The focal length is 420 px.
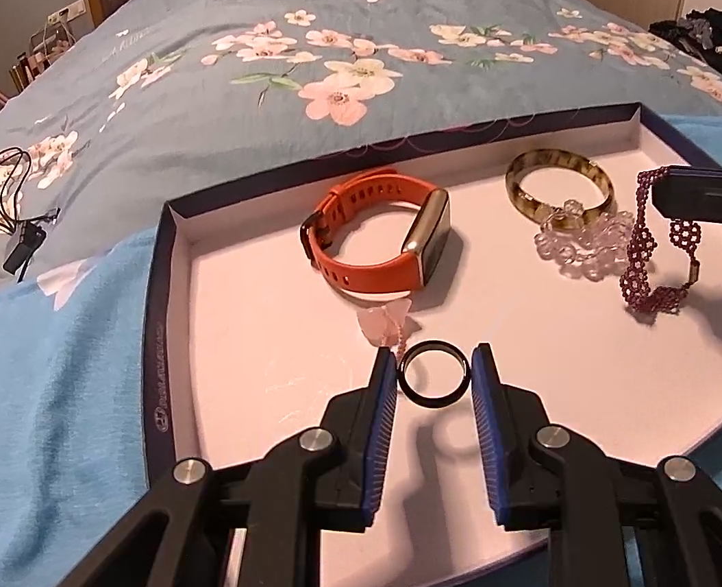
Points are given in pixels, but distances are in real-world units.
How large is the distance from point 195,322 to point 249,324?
0.03 metres

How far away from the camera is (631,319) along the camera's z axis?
157 millimetres

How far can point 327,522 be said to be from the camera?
0.07m

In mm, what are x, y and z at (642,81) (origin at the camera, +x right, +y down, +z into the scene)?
(414, -315, 471)

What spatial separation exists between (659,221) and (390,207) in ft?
0.50

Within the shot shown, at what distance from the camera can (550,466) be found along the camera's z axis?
7.2cm

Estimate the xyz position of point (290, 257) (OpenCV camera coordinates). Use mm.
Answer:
(-34, -17, 203)

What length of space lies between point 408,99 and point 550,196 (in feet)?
0.85

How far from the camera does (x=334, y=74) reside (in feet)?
1.45

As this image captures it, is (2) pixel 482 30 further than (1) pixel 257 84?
Yes

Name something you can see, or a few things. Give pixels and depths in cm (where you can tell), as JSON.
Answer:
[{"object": "pink butterfly charm", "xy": [388, 324], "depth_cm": 16.3}, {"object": "orange smartwatch", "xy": [379, 238], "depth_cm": 20.4}, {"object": "mottled bangle", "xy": [559, 186]}, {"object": "clear bead bracelet", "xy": [581, 238]}, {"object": "black ring", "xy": [432, 369]}, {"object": "tray", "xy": [174, 330], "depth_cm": 17.1}]

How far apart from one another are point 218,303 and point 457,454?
0.405ft

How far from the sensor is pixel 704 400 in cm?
12.7

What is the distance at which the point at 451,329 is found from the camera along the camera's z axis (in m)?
0.17

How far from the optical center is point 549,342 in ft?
0.52

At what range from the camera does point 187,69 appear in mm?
484

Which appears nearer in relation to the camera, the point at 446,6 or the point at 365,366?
the point at 365,366

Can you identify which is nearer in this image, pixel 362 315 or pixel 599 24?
pixel 362 315
